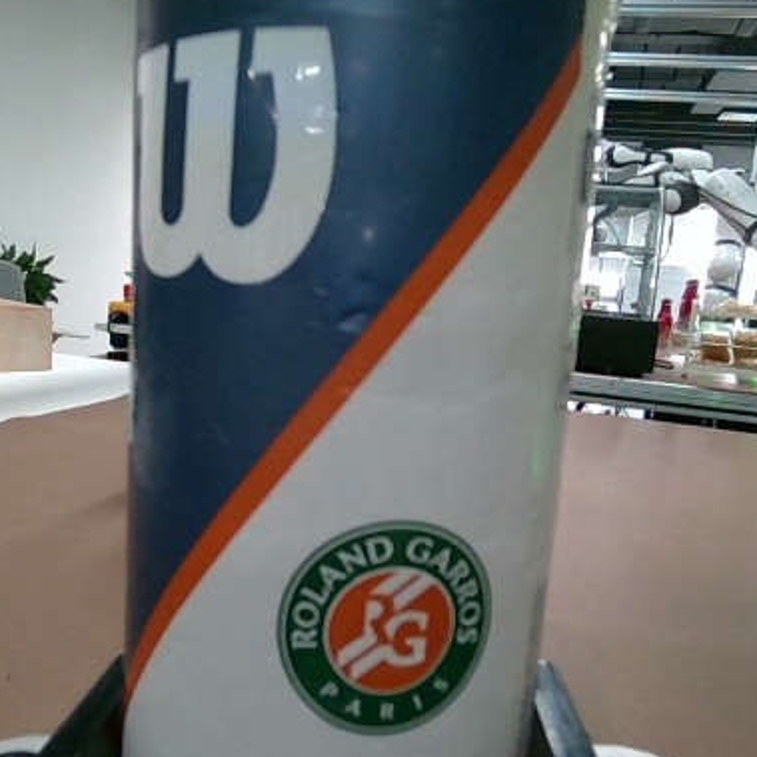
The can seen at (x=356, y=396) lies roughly 9.5 cm from the fingertips.
